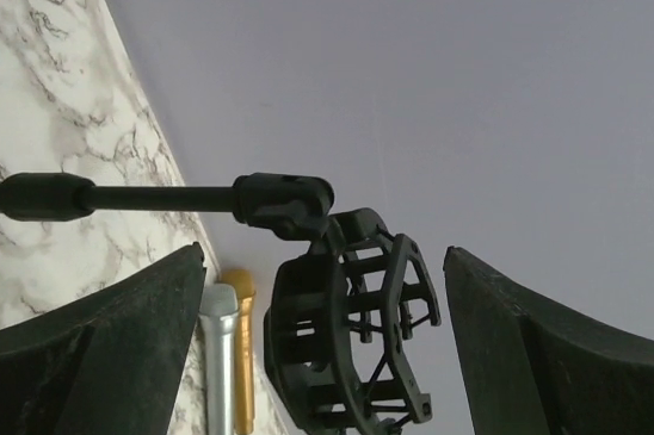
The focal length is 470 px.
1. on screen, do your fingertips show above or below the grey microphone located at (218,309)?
above
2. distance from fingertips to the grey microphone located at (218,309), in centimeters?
44.4cm
